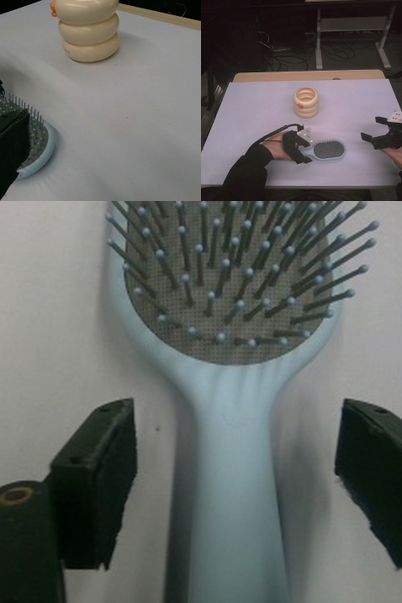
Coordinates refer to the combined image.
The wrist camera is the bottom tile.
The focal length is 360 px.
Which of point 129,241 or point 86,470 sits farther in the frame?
point 129,241

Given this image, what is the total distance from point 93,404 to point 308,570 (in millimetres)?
84

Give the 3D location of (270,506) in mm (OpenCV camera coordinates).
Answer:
(18, 27, 93)

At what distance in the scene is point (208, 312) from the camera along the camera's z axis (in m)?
0.089

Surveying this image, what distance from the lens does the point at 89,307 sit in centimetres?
12.4

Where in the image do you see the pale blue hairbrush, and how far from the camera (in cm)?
(231, 453), 9.3 cm

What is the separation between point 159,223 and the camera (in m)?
0.087

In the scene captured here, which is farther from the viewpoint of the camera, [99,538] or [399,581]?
[399,581]

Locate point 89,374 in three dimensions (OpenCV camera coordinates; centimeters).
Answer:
(-3.6, -0.9, 11.9)

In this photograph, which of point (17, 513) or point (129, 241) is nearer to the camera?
point (17, 513)

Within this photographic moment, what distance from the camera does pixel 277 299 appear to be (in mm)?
90

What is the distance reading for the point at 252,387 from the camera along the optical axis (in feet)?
0.321

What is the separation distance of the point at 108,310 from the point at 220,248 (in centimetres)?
5.1

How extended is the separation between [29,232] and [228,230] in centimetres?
8.3

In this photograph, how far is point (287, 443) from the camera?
11.6cm

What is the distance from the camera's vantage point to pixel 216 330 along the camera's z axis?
89 mm

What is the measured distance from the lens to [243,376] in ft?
0.323
